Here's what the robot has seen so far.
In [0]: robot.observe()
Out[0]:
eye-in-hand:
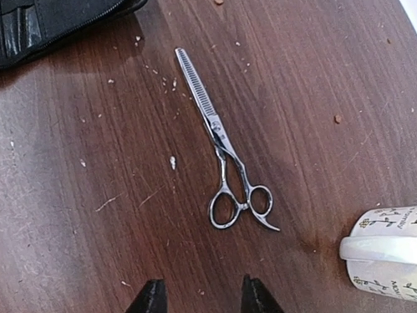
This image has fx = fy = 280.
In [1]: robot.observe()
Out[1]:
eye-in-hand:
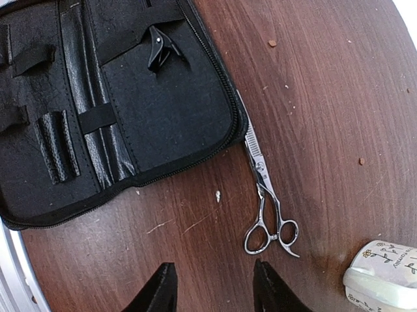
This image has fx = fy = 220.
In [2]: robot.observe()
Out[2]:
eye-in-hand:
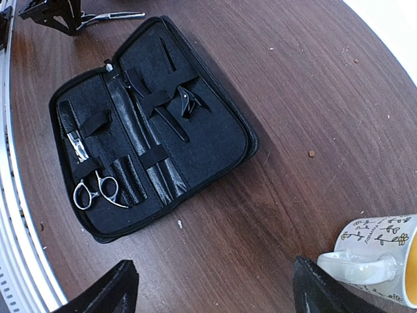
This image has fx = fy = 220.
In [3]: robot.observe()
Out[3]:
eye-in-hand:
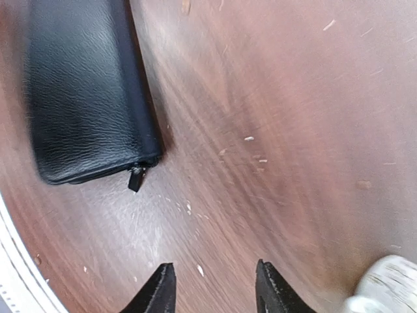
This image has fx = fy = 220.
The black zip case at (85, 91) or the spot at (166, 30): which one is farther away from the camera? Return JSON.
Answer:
{"value": "spot at (166, 30)"}
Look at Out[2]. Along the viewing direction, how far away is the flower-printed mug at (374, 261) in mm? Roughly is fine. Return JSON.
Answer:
{"value_mm": 134}
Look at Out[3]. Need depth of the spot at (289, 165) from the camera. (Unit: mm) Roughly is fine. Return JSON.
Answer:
{"value_mm": 183}
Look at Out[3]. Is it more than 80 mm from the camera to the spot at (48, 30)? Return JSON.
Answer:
{"value": true}
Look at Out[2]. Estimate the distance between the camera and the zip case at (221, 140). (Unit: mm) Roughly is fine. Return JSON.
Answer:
{"value_mm": 214}
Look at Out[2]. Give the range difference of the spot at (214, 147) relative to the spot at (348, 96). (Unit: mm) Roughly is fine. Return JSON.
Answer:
{"value_mm": -69}
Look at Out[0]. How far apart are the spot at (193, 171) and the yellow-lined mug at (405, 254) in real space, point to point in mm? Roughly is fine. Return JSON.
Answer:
{"value_mm": 163}
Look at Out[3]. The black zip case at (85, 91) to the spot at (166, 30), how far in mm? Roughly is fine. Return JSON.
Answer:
{"value_mm": 91}
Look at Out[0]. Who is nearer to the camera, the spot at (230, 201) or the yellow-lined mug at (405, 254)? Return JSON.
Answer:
{"value": "yellow-lined mug at (405, 254)"}
